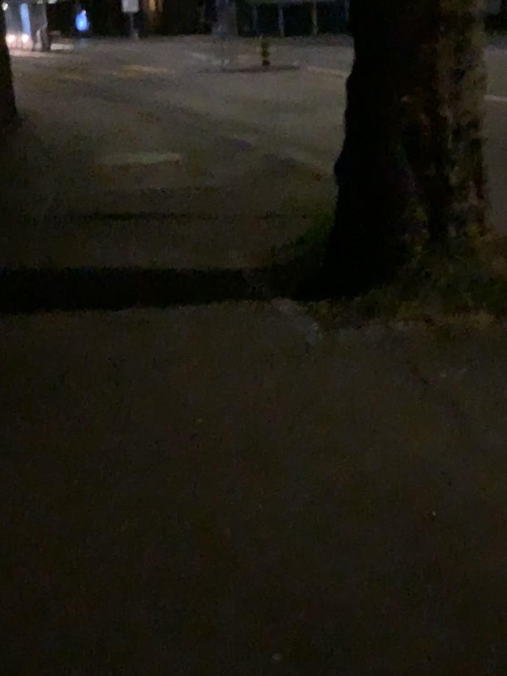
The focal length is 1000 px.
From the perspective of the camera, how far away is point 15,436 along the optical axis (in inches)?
141

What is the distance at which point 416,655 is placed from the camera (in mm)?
2401

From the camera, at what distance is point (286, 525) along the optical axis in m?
2.98

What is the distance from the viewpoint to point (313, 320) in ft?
15.1

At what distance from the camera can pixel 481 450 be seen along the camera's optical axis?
11.1 ft

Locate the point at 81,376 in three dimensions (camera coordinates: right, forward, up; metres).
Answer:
(-0.70, 4.09, -0.15)

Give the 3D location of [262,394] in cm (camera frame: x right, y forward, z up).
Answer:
(4, 388, -22)

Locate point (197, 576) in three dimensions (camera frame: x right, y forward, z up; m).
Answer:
(-0.15, 2.74, -0.63)

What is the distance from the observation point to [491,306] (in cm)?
457

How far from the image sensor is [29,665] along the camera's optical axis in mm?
2409

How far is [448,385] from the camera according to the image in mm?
3878

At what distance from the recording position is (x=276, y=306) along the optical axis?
4.85 metres

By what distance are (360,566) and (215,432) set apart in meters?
0.96
